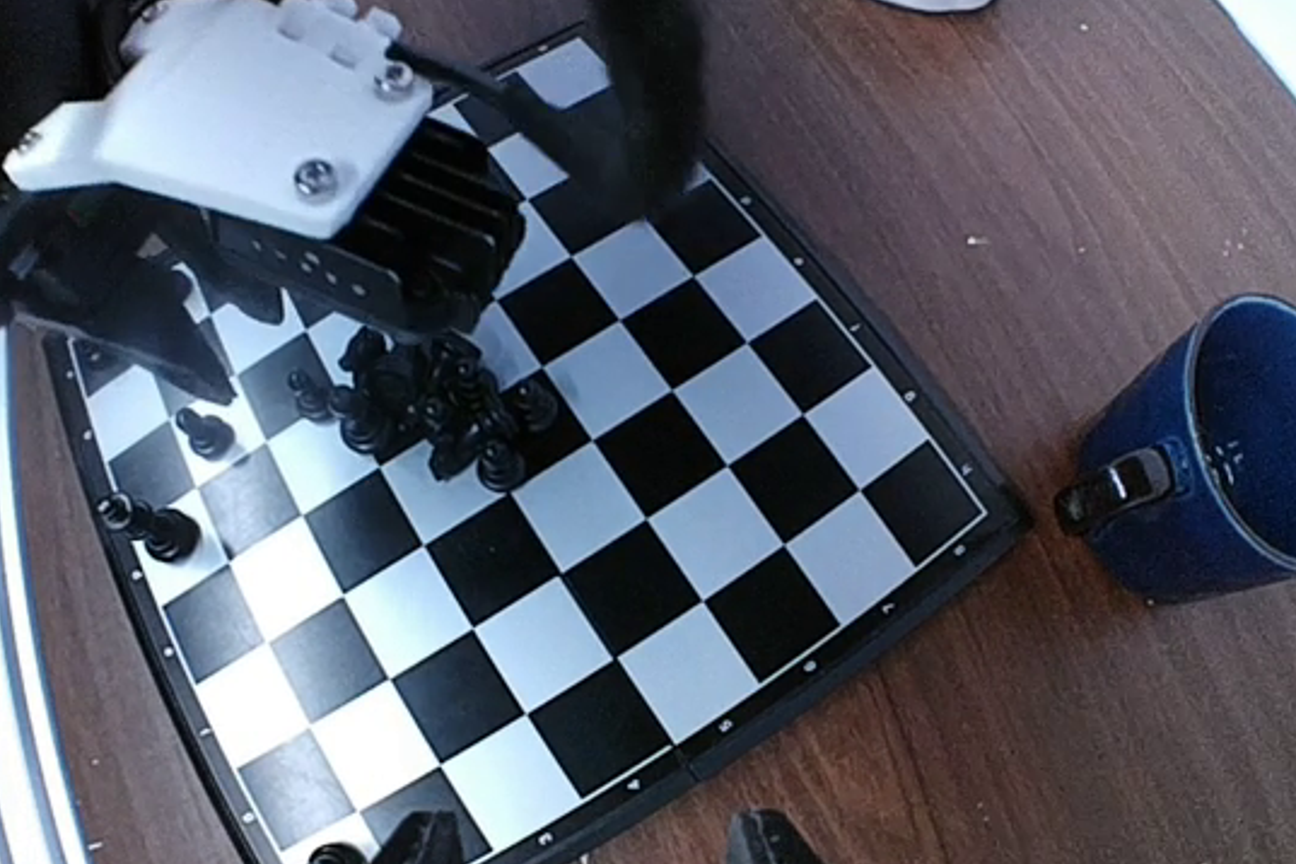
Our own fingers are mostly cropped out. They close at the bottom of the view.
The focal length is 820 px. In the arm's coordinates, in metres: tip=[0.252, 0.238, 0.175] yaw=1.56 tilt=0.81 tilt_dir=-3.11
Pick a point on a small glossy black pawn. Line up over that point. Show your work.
Small glossy black pawn: pixel (211, 435)
Spot straight below the gripper: (618, 788)
Error right in the image ≈ -0.141 m
Error up in the image ≈ 0.114 m
Image right, in the arm's axes = (cos(yaw), sin(yaw)) = (cos(1.56), sin(1.56)) = (0.011, 1.000)
Image up, in the arm's axes = (-sin(yaw), cos(yaw)) = (-1.000, 0.011)
Move = error right × image right + error up × image up = -0.141 × (0.011, 1.000) + 0.114 × (-1.000, 0.011) = (-0.116, -0.140) m
Target = tip + move = (0.252, 0.238) + (-0.116, -0.140) = (0.136, 0.098) m
Distance to move = √((-0.116)² + (-0.140)²) = 0.182 m
Lined up before moving (within 0.02 m)? 0.182 ≥ 0.02, so no
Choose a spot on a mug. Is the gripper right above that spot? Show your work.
Mug: pixel (1207, 488)
Spot straight below the gripper: (618, 788)
Error right in the image ≈ 0.167 m
Error up in the image ≈ 0.063 m
Image right, in the arm's axes = (cos(yaw), sin(yaw)) = (cos(1.56), sin(1.56)) = (0.011, 1.000)
Image up, in the arm's axes = (-sin(yaw), cos(yaw)) = (-1.000, 0.011)
Move = error right × image right + error up × image up = 0.167 × (0.011, 1.000) + 0.063 × (-1.000, 0.011) = (-0.061, 0.168) m
Target = tip + move = (0.252, 0.238) + (-0.061, 0.168) = (0.191, 0.406) m
Distance to move = √((-0.061)² + 0.168²) = 0.179 m
Lined up (within 0.02 m)? 0.179 ≥ 0.02, so no
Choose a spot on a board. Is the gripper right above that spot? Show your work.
Board: pixel (756, 495)
Spot straight below the gripper: (618, 788)
Error right in the image ≈ 0.046 m
Error up in the image ≈ 0.090 m
Image right, in the arm's axes = (cos(yaw), sin(yaw)) = (cos(1.56), sin(1.56)) = (0.011, 1.000)
Image up, in the arm's axes = (-sin(yaw), cos(yaw)) = (-1.000, 0.011)
Move = error right × image right + error up × image up = 0.046 × (0.011, 1.000) + 0.090 × (-1.000, 0.011) = (-0.089, 0.047) m
Target = tip + move = (0.252, 0.238) + (-0.089, 0.047) = (0.163, 0.285) m
Distance to move = √((-0.089)² + 0.047²) = 0.101 m
Lined up (within 0.02 m)? 0.101 ≥ 0.02, so no
